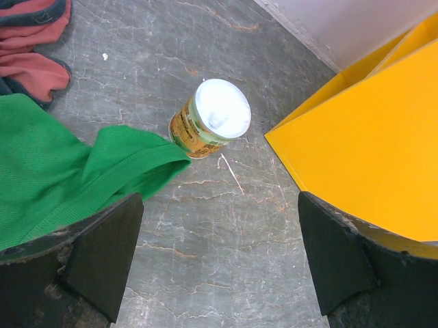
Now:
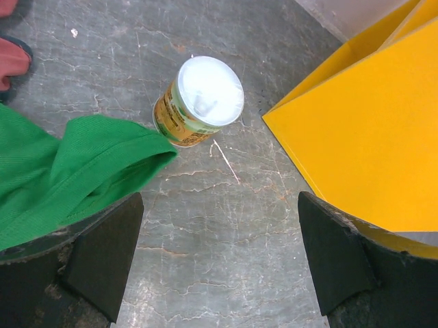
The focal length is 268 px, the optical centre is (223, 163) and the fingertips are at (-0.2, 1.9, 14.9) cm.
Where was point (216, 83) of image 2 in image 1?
[228, 101]
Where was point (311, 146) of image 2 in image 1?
[308, 162]
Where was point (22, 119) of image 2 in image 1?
[60, 127]
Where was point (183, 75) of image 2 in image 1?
[200, 93]
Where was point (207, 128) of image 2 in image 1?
[218, 140]
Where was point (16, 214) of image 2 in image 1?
[55, 205]
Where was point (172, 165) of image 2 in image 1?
[184, 173]
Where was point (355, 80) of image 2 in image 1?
[347, 102]
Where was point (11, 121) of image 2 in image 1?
[52, 127]
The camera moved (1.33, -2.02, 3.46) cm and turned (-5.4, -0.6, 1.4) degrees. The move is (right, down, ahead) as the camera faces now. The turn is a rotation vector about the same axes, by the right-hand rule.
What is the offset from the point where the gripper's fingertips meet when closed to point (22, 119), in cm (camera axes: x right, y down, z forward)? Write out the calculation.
Match in image 1: (60, 127)
Lens distortion: small
Corrected for the turn = (60, 127) rotated by (5.4, 0.6, -1.4) degrees = (60, 105)
Disparity in x = 60 - 22 = 38 px
Pixels from centre = 60 - 223 = -163 px
Depth = (focal length · move right - pixels from centre · move ahead) / disparity = (268 · 1.33 - (-163) · 3.46) / 38 = (356.44 - (-563.98)) / 38 = 920.42 / 38 = 24.2 cm
Right of the camera ≈ -18.3 cm
Down from the camera ≈ -4.0 cm
From the fingertips = (right, down, depth) - fingertips = (-18.3, -4.0, 24.2) - (-0.2, 1.9, 14.9) = (-18.1, -5.9, 9.3) cm
If I closed now, would that point be between the fingertips? no
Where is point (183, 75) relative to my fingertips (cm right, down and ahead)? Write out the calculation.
Match in image 1: (200, 93)
Lens distortion: small, but there's too little parallax to triangulate reliably
Estimated depth ≈ 25.3 cm
Right of the camera = (x - centre x) · depth / focal length = (183 - 223) · 25.3 / 268 = -3.8 cm
Down from the camera = (y - centre y) · depth / focal length = (75 - 163) · 25.3 / 268 = -8.3 cm
From the fingertips = (right, down, depth) - fingertips = (-3.8, -8.3, 25.3) - (-0.2, 1.9, 14.9) = (-3.6, -10.2, 10.4) cm
If I closed now, would that point be between the fingertips? no
